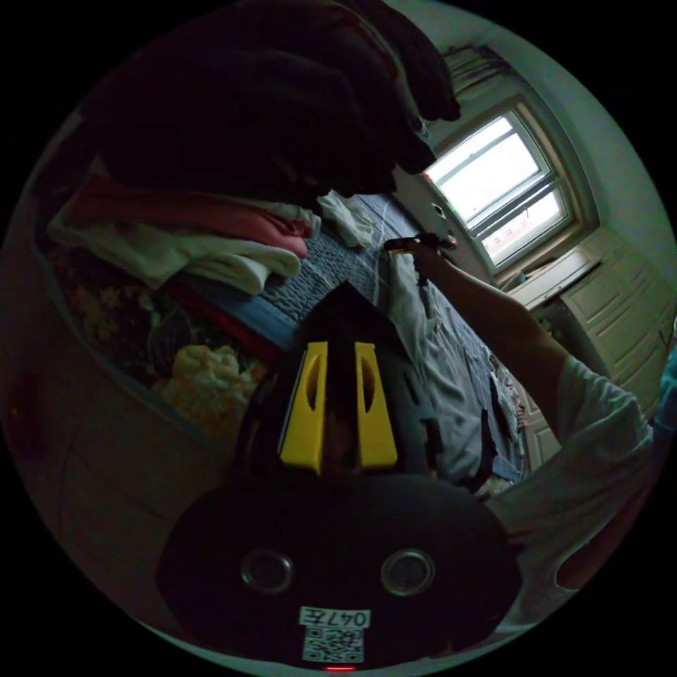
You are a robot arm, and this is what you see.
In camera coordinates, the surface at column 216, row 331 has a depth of 17.7 centimeters.
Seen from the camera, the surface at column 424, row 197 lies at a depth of 165.5 centimeters.
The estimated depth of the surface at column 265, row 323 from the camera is 20.8 centimeters.
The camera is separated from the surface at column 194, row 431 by 14.3 centimeters.
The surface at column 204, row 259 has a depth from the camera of 16.5 centimeters.
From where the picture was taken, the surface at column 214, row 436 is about 15.1 centimeters away.
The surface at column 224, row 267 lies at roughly 18.1 centimeters from the camera.
